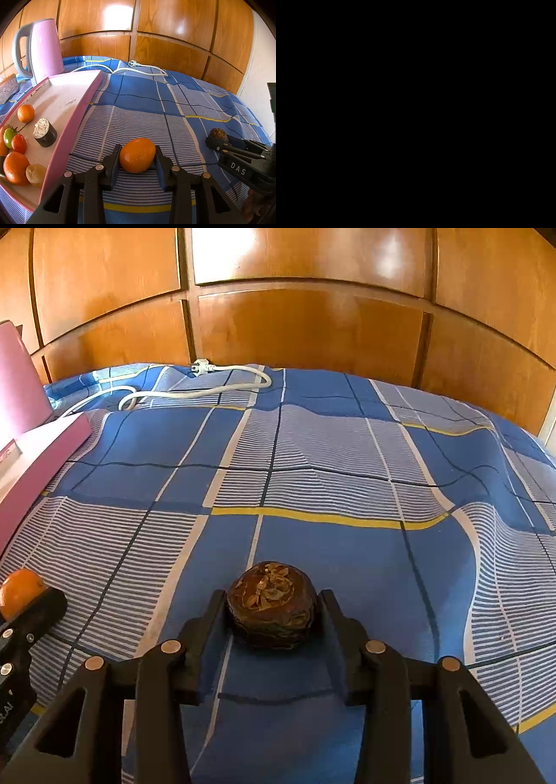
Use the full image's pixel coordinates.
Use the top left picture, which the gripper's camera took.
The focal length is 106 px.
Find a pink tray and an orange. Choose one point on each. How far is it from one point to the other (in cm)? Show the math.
Pink tray: pixel (69, 137), depth: about 10.2 cm
Orange: pixel (137, 154), depth: about 9.2 cm
Offset across the image: about 7.9 cm
Depth offset = 10.2 - 9.2 = 1.0 cm
Total distance = sqrt(offset across the image^2 + depth offset^2) = sqrt(7.9^2 + 1.0^2) = 8.0 cm
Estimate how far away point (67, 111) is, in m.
0.156
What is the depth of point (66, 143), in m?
0.094
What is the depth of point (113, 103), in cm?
19.3
